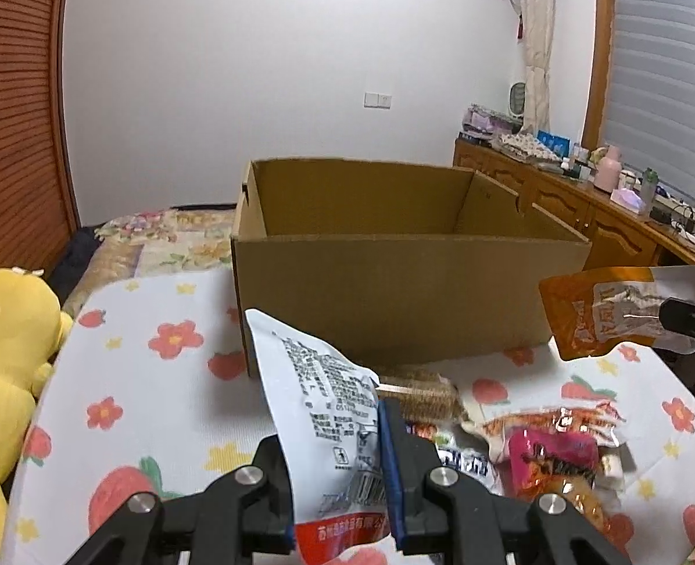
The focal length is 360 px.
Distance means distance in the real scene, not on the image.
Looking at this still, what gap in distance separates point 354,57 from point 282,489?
2221mm

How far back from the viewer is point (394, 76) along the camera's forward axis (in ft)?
6.326

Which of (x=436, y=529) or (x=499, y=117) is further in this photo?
(x=499, y=117)

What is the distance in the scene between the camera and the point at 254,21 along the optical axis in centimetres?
154.0

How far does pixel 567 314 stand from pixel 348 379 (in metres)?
0.134

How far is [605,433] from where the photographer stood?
0.209 meters

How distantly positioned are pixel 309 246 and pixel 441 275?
0.324 ft

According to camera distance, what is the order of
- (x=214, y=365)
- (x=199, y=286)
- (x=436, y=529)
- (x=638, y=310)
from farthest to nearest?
(x=199, y=286) → (x=214, y=365) → (x=638, y=310) → (x=436, y=529)

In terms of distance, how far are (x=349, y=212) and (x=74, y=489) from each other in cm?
42.3

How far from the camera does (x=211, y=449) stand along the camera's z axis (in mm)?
213

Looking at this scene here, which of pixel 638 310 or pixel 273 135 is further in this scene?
pixel 273 135

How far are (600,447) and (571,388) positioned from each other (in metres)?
0.084

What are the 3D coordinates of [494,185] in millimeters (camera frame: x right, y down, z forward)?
(188, -128, 421)

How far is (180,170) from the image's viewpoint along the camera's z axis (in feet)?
6.165

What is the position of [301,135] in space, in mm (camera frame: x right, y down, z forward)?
(-270, -879, 1994)

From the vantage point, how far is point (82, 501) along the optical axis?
6.05 inches

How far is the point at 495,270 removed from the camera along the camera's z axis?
10.33 inches

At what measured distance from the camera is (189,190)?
1.961 metres

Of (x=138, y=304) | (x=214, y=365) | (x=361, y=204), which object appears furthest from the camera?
(x=361, y=204)

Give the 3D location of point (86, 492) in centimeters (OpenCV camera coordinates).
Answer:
(-17.9, 13.5, 16.0)

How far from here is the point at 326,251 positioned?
0.730 ft

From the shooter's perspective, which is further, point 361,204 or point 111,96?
point 111,96

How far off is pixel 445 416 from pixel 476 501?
175 millimetres
